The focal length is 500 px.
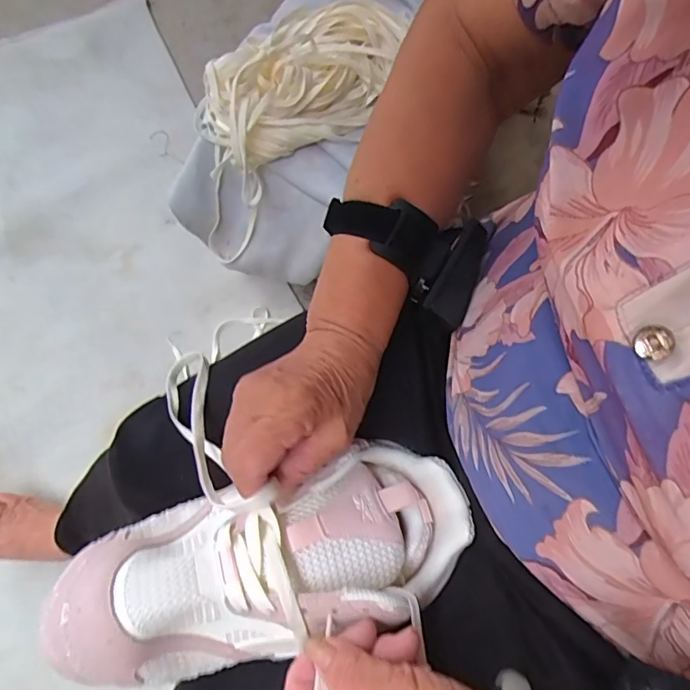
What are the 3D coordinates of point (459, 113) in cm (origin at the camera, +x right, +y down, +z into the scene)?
(6.5, -13.0, 28.3)

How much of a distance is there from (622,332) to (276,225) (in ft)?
1.674

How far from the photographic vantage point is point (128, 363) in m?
0.785

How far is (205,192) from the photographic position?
2.071 ft

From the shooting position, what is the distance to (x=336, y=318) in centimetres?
30.0

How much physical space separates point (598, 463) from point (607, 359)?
7.4cm

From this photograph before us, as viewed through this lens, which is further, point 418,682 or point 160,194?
point 160,194

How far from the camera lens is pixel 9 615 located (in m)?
0.664

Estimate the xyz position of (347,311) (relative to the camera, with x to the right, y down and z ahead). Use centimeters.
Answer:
(0.1, -2.0, 29.8)

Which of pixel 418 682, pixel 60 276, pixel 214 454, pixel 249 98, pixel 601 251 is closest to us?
pixel 601 251

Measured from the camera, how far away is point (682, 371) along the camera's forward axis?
169 mm

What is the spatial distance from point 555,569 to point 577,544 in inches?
1.16

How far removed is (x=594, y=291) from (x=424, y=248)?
0.137 metres

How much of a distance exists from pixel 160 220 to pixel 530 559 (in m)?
0.795

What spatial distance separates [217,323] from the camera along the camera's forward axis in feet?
2.593

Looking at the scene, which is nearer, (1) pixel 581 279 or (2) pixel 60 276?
(1) pixel 581 279

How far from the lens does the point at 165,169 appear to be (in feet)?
2.933

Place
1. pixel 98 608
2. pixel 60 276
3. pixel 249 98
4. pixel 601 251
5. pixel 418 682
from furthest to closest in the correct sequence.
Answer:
pixel 60 276 > pixel 249 98 > pixel 98 608 > pixel 418 682 > pixel 601 251

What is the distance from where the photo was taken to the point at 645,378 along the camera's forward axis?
177mm

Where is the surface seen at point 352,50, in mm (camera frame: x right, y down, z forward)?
(9, -328, 563)

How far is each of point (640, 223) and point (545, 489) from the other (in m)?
0.140

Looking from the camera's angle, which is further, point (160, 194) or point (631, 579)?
point (160, 194)

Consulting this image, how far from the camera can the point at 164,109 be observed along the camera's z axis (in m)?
0.925
